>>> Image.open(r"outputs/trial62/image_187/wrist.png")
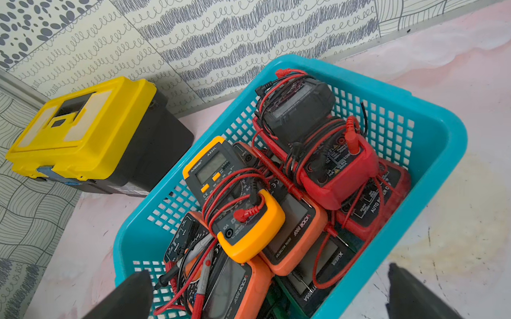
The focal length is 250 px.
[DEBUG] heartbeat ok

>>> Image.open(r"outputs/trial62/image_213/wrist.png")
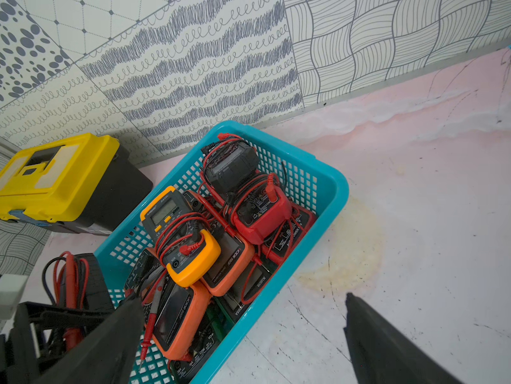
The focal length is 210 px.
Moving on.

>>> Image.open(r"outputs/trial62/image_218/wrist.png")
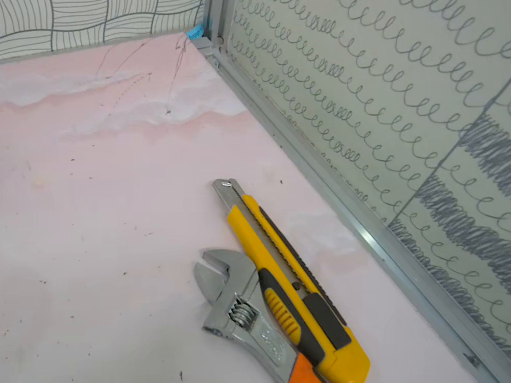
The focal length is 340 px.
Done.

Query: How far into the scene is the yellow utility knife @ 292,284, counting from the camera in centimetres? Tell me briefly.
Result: About 24 centimeters.
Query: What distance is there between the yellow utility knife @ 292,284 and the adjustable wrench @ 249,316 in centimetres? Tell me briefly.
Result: Somewhere around 4 centimeters.
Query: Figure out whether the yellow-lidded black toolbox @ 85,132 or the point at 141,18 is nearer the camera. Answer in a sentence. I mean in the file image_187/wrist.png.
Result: It's the yellow-lidded black toolbox @ 85,132.
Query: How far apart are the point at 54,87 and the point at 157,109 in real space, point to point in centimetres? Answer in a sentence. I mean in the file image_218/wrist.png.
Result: I get 11 centimeters.
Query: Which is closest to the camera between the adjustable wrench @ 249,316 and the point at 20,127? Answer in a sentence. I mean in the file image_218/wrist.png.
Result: I'd say the adjustable wrench @ 249,316.
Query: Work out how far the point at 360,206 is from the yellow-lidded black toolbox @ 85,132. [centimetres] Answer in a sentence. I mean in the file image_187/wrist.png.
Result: It's about 41 centimeters.
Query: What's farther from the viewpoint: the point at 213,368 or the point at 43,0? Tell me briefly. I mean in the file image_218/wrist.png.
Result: Looks like the point at 43,0.
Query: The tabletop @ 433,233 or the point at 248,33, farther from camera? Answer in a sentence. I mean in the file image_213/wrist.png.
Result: The point at 248,33 is the more distant one.
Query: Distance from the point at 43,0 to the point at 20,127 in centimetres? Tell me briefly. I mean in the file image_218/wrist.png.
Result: Just about 17 centimeters.
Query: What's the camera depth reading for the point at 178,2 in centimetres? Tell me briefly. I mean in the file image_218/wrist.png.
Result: Looks like 47 centimeters.
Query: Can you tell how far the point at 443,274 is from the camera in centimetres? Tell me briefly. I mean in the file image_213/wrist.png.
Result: About 27 centimeters.
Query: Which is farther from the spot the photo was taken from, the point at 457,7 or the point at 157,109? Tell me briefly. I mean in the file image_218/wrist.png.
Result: The point at 157,109, by depth.
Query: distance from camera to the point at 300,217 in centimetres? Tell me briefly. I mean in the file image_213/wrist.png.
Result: Approximately 32 centimeters.
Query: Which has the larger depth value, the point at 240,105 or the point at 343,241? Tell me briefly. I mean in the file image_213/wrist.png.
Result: The point at 240,105.
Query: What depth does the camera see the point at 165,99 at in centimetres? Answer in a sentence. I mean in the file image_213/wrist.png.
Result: The point at 165,99 sits about 48 centimeters away.
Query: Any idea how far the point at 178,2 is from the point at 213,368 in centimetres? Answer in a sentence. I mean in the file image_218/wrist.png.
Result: My estimate is 44 centimeters.
